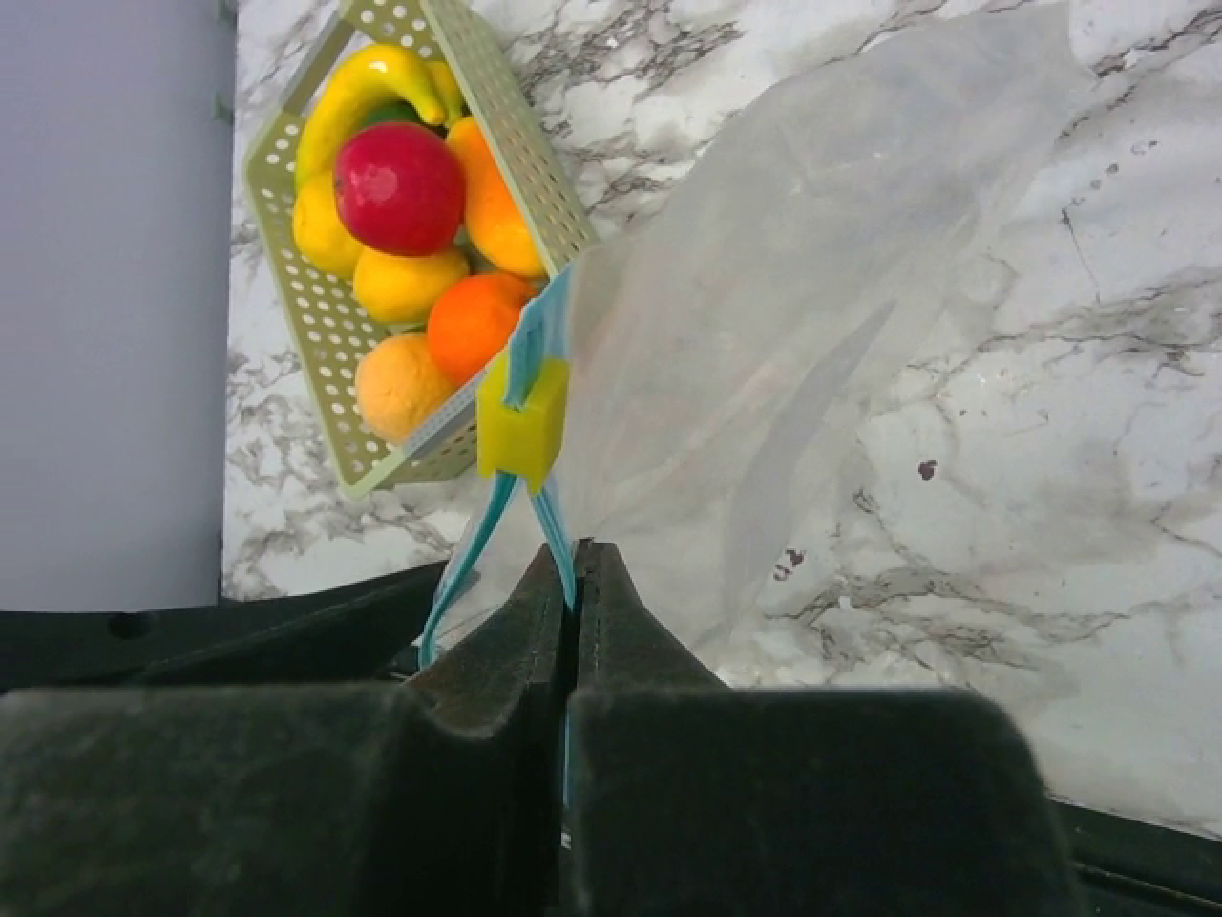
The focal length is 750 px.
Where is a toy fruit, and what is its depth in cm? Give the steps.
Location: (398, 188)
Edge pixels: (400, 123), (400, 255)
Apparent size = 255 − 123 = 132 px
True size ≈ 7.2 cm
Depth = focal length × true size ÷ apparent size = 750 × 7.2 ÷ 132 = 40.9 cm
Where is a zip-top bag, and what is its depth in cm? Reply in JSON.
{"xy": [823, 325], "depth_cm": 37.4}
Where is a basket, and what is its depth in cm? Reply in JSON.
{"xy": [319, 373], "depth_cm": 50.4}
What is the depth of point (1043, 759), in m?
0.32
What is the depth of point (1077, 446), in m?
0.31
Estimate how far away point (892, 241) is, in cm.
35.8
